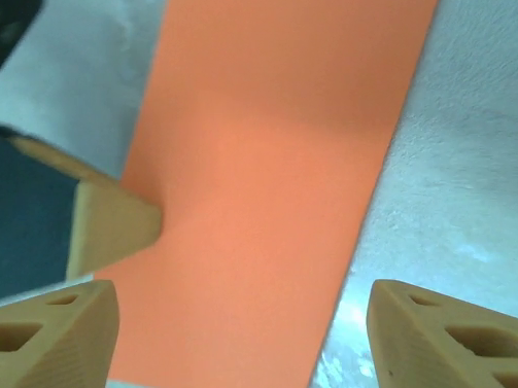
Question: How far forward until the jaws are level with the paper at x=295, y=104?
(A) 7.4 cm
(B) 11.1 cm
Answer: (A)

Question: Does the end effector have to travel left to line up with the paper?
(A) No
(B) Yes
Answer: (A)

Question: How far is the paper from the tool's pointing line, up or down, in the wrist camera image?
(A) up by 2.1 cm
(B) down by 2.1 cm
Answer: (A)

